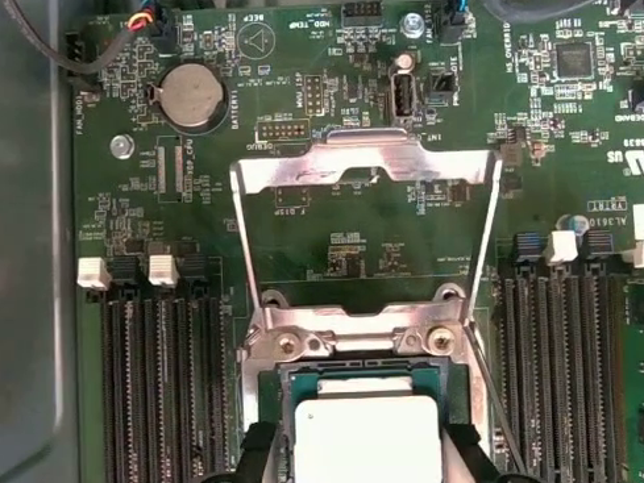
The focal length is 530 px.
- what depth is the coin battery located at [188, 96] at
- About 16.2 cm
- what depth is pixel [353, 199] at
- About 16.5 cm
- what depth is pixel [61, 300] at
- About 16.0 cm
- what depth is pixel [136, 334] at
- About 16.2 cm
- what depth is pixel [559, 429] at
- About 15.8 cm
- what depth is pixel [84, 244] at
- About 16.6 cm
